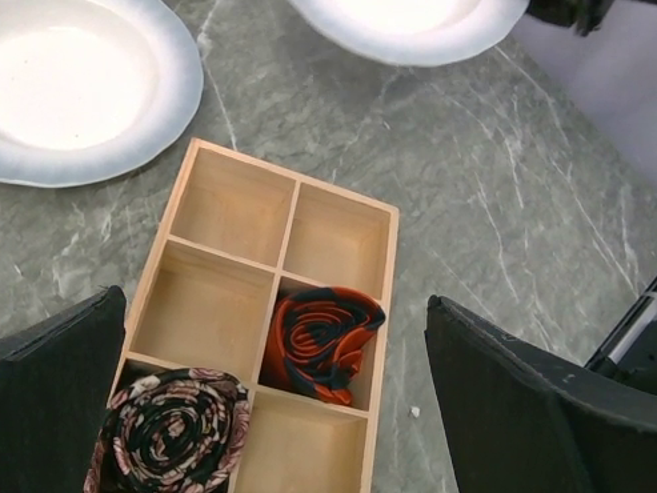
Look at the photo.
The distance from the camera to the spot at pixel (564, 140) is 59.4 centimeters.
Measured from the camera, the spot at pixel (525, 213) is 52.1 centimeters away.
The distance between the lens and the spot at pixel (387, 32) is 39.9 centimeters.
